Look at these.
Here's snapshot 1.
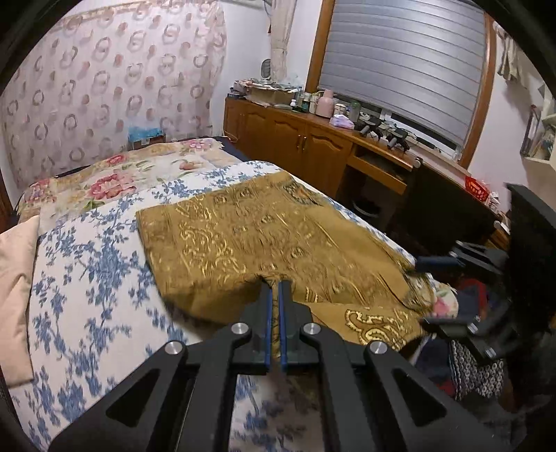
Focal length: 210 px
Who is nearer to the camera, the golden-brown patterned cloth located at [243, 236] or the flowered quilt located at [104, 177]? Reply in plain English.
Of the golden-brown patterned cloth located at [243, 236] and the flowered quilt located at [104, 177], the camera is closer to the golden-brown patterned cloth.
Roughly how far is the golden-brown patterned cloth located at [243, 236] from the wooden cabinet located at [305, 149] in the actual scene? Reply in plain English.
The straight-line distance between the golden-brown patterned cloth located at [243, 236] and the wooden cabinet located at [305, 149] is 1322 mm.
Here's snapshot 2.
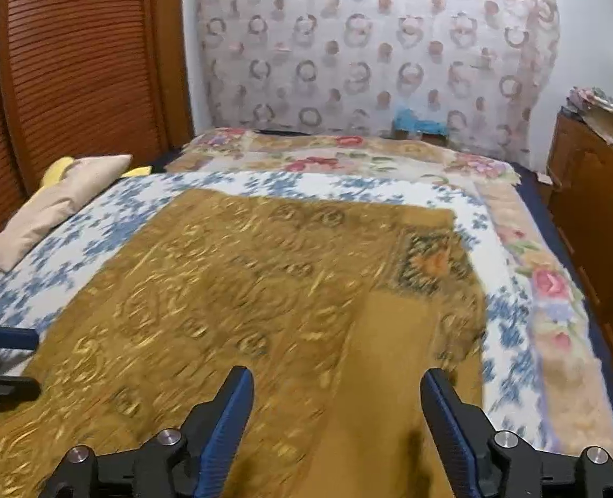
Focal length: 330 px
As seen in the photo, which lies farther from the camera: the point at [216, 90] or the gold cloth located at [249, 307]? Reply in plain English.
Of the point at [216, 90] and the gold cloth located at [249, 307], the more distant from the viewpoint is the point at [216, 90].
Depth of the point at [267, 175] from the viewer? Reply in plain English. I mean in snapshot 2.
The distance between the lens and the point at [267, 175] is 422 mm.
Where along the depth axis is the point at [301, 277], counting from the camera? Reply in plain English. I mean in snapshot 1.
The point at [301, 277] appears at a camera distance of 244 mm.
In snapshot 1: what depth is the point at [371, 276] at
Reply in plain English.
Looking through the camera, the point at [371, 276] is about 246 mm away.
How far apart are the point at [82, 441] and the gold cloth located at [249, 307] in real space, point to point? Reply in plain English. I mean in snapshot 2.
Going straight from the point at [82, 441] to the gold cloth located at [249, 307] covers 137 mm.
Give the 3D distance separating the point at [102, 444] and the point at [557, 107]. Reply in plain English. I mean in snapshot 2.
The vector from the point at [102, 444] to the point at [557, 107] has a length of 2359 mm.
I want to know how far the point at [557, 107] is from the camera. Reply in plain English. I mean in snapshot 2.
From the lens, the point at [557, 107] is about 1495 mm away.
